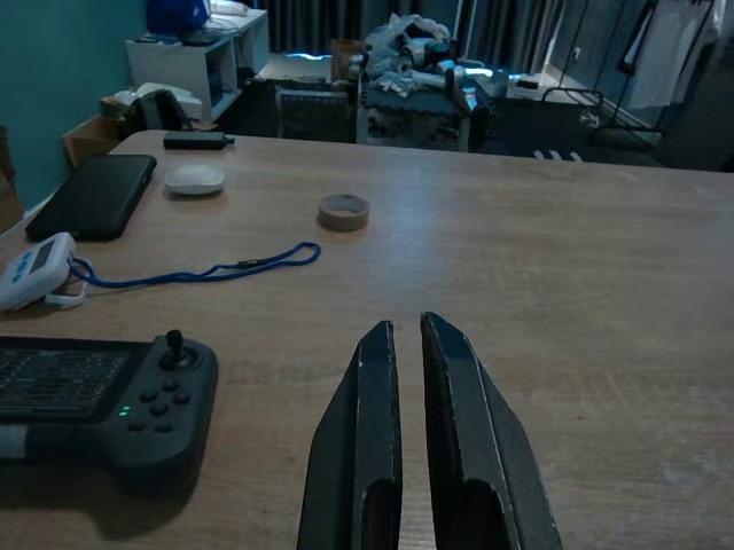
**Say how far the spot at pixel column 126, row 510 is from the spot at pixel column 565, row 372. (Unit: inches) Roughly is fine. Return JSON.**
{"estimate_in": 11}

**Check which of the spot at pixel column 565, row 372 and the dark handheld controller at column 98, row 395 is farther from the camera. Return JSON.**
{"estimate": "spot at pixel column 565, row 372"}

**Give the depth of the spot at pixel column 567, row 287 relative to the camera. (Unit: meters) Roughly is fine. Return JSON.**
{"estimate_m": 0.42}

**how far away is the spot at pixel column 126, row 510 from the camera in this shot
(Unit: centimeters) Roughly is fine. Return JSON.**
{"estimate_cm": 22}

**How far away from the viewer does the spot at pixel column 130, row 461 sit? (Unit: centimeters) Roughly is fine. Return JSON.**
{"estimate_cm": 21}

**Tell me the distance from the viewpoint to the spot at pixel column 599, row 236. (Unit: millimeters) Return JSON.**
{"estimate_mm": 499}

